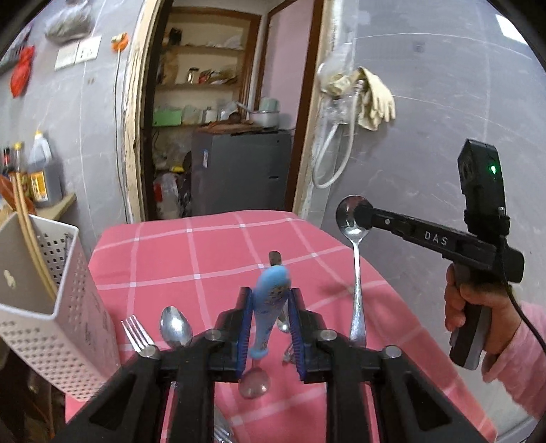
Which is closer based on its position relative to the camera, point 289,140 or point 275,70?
point 289,140

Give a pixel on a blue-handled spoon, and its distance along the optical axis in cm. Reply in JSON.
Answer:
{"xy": [270, 303], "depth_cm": 11.4}

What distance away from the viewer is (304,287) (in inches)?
12.32

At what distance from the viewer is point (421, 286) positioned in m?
0.591

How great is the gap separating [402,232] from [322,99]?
816 mm

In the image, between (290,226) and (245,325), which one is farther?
(290,226)

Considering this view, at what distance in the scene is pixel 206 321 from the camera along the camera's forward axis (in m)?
0.241

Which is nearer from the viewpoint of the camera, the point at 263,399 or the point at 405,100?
the point at 263,399

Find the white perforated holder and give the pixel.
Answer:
(42, 294)

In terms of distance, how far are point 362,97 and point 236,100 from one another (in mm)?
1537

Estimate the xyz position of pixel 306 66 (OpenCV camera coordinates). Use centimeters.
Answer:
(15.1, -71.4, 79.9)

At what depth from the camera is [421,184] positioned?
0.582 meters

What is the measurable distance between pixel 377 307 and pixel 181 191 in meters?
1.675

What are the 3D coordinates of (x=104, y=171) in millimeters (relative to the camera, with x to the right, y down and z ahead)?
(-557, -181, 549)

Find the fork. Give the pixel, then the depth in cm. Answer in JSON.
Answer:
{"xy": [136, 333], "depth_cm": 19.6}

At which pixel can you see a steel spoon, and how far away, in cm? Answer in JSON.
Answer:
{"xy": [354, 240], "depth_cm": 21.9}

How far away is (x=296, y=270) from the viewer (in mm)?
345

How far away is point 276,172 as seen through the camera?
1.302 meters

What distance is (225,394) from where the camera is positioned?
157 mm

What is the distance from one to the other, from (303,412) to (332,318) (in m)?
0.133

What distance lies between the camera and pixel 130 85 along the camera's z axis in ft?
1.565
